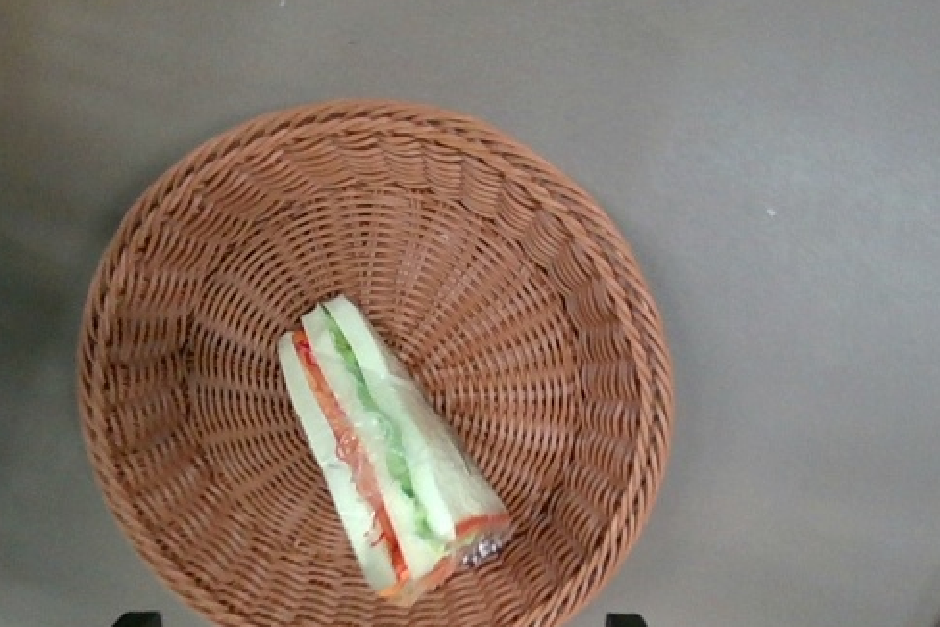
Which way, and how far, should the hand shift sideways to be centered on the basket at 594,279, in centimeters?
Right: 8.2 centimeters.
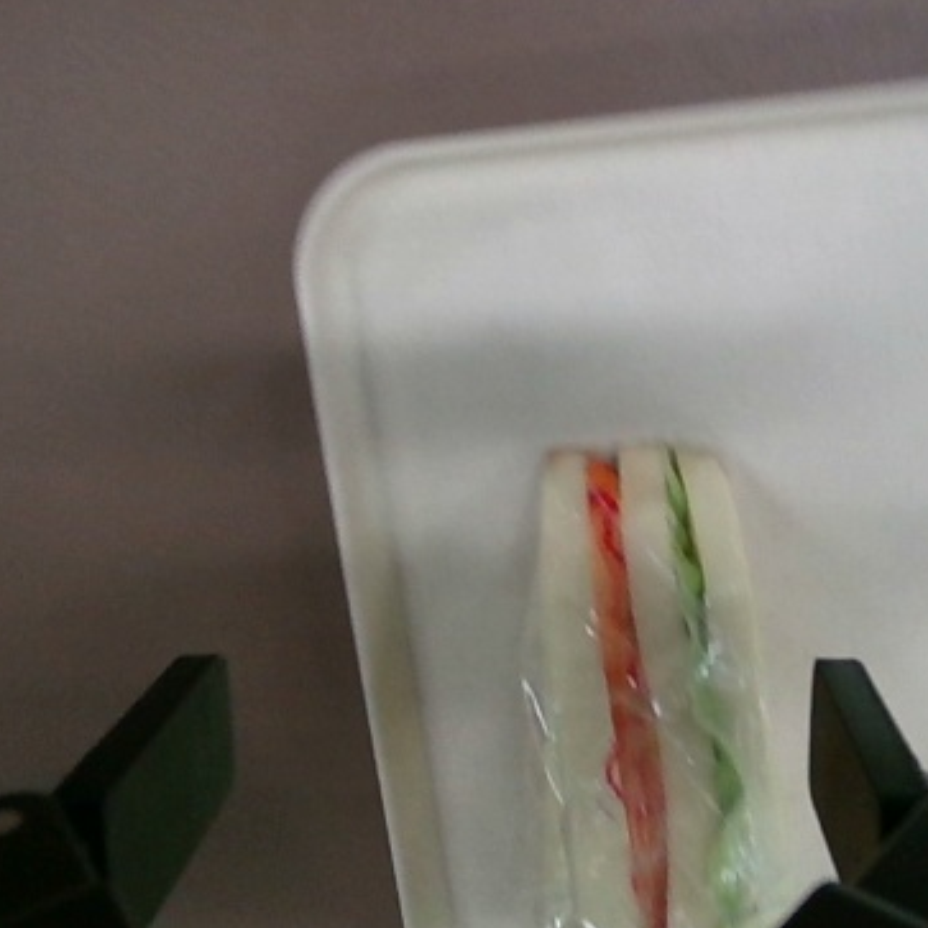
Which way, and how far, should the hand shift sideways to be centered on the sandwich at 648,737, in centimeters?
Right: 2.3 centimeters.
